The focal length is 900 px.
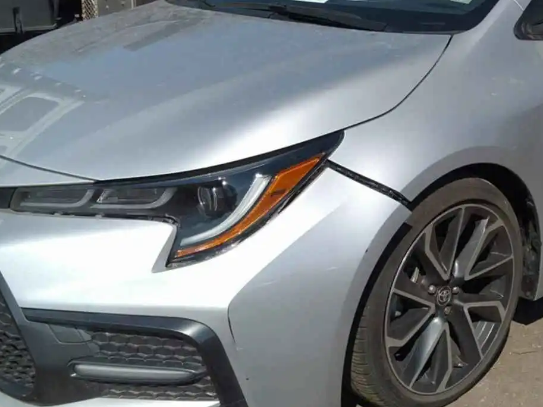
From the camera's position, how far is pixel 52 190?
245cm

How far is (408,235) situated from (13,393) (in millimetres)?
1163

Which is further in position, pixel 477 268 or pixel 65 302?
pixel 477 268

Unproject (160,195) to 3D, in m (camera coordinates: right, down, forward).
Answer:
(-0.28, -0.02, 2.37)

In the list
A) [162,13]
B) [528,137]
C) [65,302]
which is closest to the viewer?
[65,302]

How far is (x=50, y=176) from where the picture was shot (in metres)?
2.45

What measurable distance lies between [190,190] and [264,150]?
8.6 inches

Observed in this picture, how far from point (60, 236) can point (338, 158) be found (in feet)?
2.45

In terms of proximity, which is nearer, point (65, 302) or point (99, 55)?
point (65, 302)

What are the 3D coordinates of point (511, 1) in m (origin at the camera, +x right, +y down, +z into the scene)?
(0.79, -0.67, 2.88)

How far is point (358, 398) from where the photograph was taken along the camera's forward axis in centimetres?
282

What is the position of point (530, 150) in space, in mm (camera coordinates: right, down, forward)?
(834, -171, 2808)

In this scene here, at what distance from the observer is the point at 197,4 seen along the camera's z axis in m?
3.61

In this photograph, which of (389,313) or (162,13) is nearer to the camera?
(389,313)

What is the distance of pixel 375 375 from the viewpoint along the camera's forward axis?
2632mm

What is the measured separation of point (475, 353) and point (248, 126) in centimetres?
115

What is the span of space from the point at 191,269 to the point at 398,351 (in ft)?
2.65

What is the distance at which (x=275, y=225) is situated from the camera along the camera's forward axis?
91.8 inches

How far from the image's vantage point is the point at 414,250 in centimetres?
262

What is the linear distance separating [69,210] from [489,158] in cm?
123

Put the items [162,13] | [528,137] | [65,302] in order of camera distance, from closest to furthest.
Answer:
[65,302] < [528,137] < [162,13]

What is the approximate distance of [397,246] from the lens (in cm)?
254

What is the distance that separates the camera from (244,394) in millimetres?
2393
